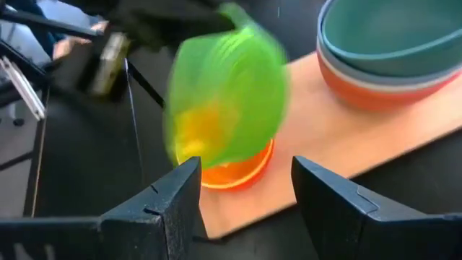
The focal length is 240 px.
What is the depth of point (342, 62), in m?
0.24
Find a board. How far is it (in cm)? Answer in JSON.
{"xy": [318, 137], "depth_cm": 31.1}
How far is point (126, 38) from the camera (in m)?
0.17
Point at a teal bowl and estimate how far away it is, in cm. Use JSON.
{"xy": [390, 39], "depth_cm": 26.7}
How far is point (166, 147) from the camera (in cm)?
42.3
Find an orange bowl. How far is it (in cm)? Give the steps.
Pixel: (238, 172)
Opposite edges: (206, 187), (270, 158)
Size in pixels = √((270 - 206)² + (187 - 158)²) = 70 px
Physical size ≈ 9.1 cm
Distance from the camera = focal length · physical size / size in pixels = 240 · 9.1 / 70 = 31.2 cm
